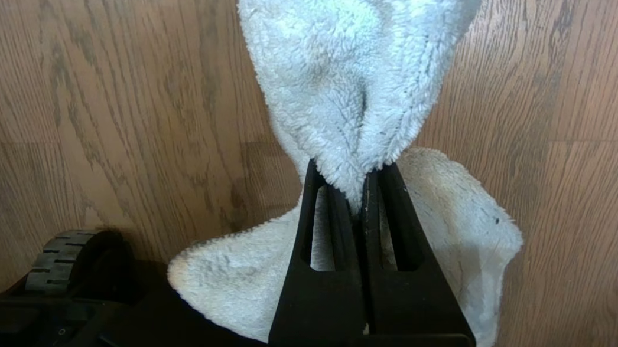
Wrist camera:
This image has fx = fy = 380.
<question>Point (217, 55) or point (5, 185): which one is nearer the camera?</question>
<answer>point (217, 55)</answer>
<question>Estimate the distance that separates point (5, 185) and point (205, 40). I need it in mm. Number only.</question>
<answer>367</answer>
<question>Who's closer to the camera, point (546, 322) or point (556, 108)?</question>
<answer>point (556, 108)</answer>
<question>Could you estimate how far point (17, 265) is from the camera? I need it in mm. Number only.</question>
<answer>596</answer>
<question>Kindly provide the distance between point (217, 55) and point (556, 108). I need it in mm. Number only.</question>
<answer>410</answer>
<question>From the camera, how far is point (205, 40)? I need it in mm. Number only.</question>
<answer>446</answer>
